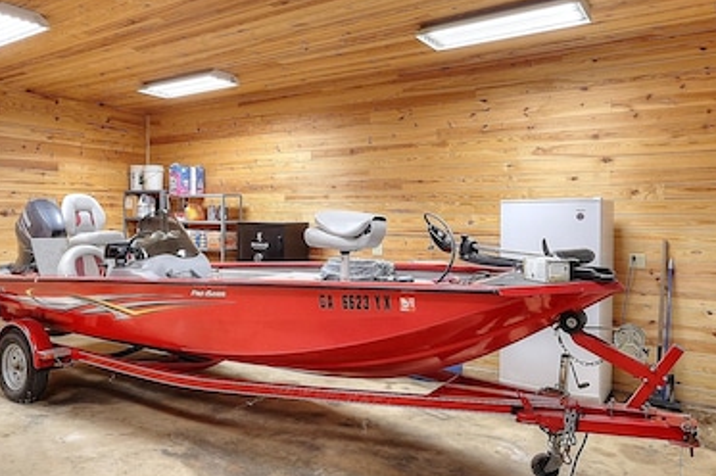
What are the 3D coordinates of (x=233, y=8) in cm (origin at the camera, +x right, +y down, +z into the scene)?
(-90, -163, 384)

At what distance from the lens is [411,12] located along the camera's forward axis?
4069 millimetres

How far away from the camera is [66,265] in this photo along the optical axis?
3.88m

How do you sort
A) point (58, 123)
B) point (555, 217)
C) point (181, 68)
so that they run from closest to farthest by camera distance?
point (555, 217)
point (181, 68)
point (58, 123)

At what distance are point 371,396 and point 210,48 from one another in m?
3.36

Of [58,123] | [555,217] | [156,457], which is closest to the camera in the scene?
[156,457]

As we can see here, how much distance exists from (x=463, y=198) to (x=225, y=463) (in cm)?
336

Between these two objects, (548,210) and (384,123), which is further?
(384,123)

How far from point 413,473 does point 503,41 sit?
338 cm

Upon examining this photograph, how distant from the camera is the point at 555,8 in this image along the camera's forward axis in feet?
12.8

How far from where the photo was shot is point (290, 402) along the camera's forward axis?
414 cm

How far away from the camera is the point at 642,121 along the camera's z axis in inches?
186

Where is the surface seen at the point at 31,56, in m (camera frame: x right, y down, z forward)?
(-3.03, -1.69, 4.78)

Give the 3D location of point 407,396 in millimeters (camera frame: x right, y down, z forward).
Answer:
(228, 786, 2849)

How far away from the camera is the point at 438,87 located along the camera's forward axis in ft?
18.1

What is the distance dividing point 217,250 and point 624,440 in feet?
15.4

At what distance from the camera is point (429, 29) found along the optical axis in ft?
14.2

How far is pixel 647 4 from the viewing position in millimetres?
4038

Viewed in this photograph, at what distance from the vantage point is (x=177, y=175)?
266 inches

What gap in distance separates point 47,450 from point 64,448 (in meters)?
0.09

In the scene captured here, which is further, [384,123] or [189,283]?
[384,123]

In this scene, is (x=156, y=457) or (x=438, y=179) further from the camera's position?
(x=438, y=179)

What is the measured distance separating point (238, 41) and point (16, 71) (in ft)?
8.54
